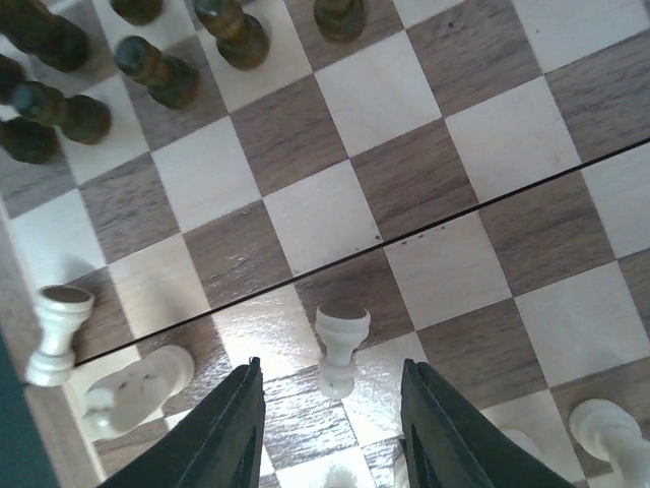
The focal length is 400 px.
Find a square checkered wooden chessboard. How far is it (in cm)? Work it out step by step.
Pixel: (358, 172)
Edges: (325, 42), (325, 470)
Size in the image = 470 − 42 = 428 px
True size ≈ 13.8 cm
Depth = focal length × true size / size in the image = 400 × 13.8 / 428 = 12.9 cm
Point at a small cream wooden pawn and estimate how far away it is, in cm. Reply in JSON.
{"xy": [125, 397], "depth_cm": 10.4}
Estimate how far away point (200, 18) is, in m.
0.105
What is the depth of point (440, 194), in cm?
12.0
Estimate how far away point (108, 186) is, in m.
0.138
